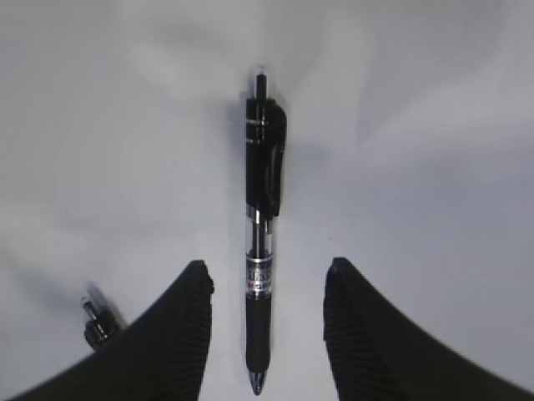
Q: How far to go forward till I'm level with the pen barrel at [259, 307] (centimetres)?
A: 4.2 cm in the pointing direction.
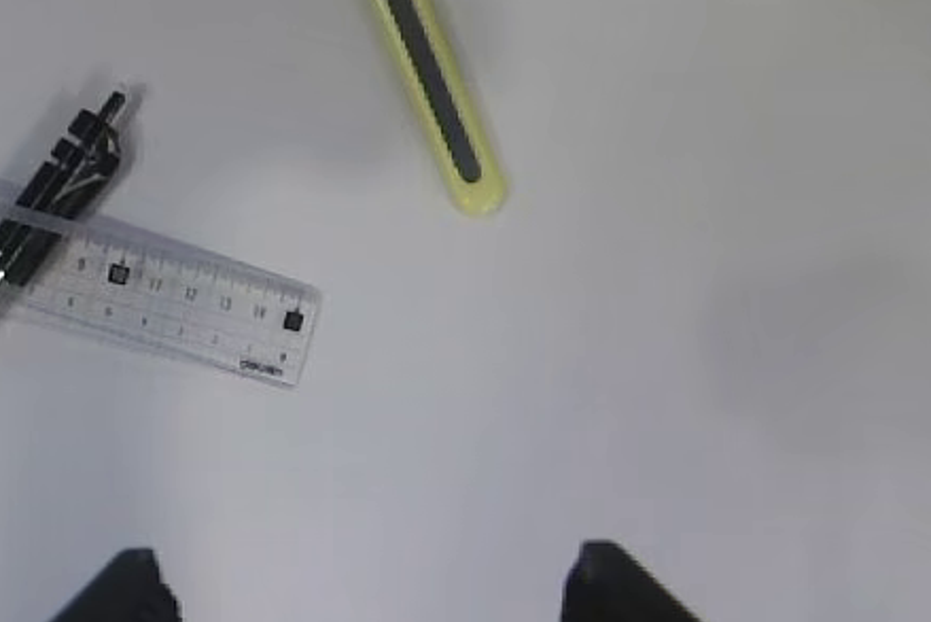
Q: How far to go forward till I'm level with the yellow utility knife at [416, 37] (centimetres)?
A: 19.9 cm in the pointing direction.
